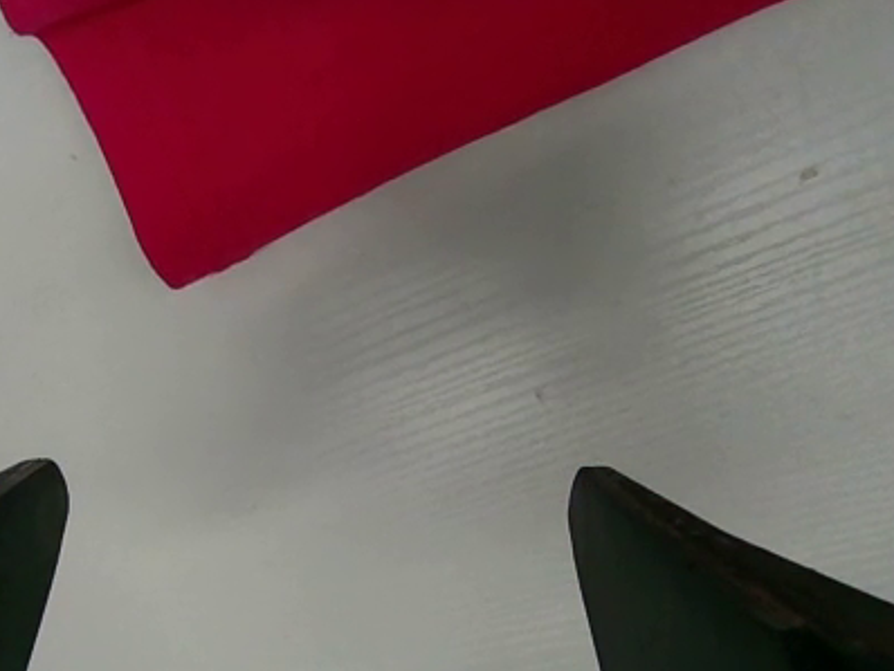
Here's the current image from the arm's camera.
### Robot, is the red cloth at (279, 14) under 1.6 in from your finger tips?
No.

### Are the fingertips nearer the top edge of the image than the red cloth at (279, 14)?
No.

